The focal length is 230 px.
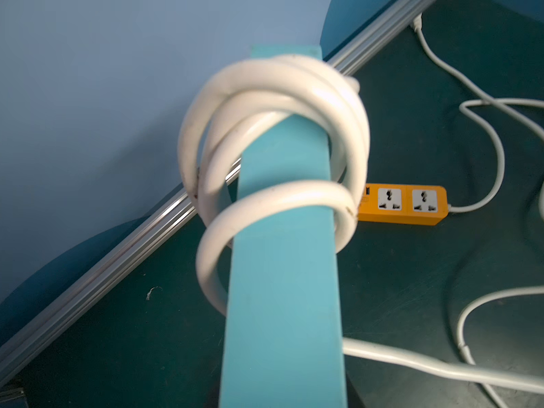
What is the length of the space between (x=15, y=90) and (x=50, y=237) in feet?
0.58

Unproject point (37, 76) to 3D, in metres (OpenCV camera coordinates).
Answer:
(-0.194, -0.099, 0.205)

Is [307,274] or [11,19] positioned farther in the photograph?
[11,19]

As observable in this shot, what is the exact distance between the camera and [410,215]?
12.81 inches

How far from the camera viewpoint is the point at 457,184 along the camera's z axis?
358mm

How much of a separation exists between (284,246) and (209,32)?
0.943 feet

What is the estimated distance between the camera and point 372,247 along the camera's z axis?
1.153ft

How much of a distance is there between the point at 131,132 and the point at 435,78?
0.52 m

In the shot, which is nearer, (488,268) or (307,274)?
(307,274)

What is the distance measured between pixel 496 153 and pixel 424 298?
0.26 metres

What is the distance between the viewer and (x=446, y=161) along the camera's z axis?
1.227ft

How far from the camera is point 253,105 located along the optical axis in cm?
7.1

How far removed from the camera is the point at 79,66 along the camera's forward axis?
218mm

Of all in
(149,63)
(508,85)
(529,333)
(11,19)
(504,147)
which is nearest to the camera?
(11,19)

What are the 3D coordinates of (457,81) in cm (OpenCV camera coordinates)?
(34.1, -21.0, 42.3)

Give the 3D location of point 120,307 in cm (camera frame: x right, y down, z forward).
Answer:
(-26.1, 16.7, 39.4)

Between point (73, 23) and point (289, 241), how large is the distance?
10.06 inches

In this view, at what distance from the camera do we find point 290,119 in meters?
0.08

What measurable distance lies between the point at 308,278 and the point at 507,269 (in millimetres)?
410

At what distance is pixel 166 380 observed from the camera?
340mm

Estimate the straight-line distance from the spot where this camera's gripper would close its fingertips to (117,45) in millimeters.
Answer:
275

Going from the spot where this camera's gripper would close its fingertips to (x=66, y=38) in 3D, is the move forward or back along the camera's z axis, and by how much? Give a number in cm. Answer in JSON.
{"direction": "forward", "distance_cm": 11.0}

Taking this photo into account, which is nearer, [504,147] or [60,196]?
[60,196]

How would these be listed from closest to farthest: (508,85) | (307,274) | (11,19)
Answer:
(307,274), (11,19), (508,85)

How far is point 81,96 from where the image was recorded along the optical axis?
9.13 inches

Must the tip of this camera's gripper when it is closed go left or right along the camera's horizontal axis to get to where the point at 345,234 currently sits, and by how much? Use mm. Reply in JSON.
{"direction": "right", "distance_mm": 23}

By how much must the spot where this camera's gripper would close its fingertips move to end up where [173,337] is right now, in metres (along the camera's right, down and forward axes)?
(-0.160, 0.144, 0.269)
